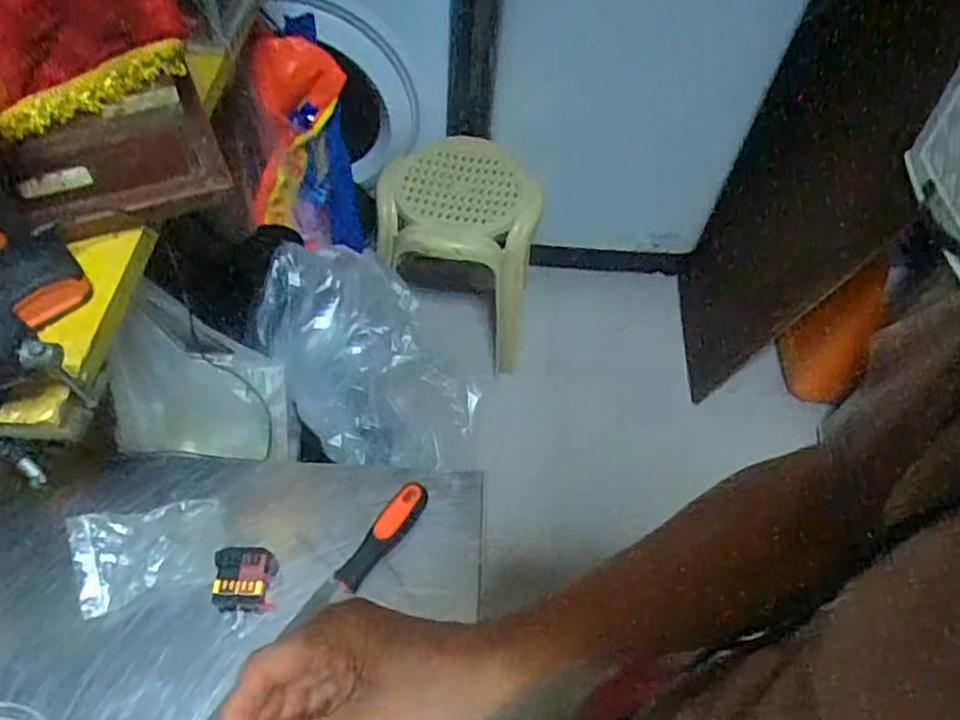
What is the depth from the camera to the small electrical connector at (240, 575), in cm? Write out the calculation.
Edge pixels: (214, 579), (274, 579)
Physical span across the line of sight ≈ 4.9 cm
Span in pixels = 274 − 214 = 60 px
Focal length ≈ 690 px
Distance = focal length × physical span ÷ span in pixels = 690 × 4.9 ÷ 60 = 56.4 cm
